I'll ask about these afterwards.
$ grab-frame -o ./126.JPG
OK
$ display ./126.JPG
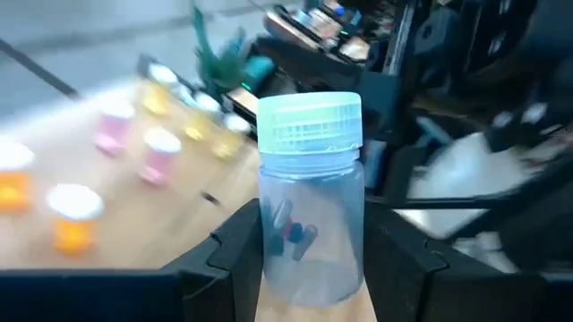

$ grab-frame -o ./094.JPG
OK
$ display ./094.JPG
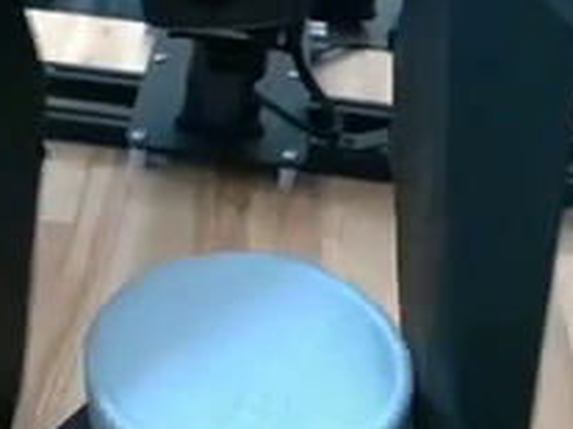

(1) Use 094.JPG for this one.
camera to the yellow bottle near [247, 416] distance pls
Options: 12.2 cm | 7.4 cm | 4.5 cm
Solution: 7.4 cm
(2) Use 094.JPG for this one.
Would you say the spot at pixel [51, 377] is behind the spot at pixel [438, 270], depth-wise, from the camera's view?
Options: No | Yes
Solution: Yes
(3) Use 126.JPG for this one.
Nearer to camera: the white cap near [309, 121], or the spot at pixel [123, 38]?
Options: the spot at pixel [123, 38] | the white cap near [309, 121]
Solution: the white cap near [309, 121]
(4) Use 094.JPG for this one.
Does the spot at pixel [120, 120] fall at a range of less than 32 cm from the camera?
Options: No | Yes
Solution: No
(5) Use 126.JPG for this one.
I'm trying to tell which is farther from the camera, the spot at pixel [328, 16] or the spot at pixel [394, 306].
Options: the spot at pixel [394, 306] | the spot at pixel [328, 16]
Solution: the spot at pixel [328, 16]
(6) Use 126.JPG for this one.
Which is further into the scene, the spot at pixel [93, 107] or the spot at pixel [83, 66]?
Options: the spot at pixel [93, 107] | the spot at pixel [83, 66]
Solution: the spot at pixel [83, 66]
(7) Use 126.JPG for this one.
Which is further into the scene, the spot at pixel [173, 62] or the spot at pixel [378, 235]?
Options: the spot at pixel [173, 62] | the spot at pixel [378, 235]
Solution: the spot at pixel [173, 62]
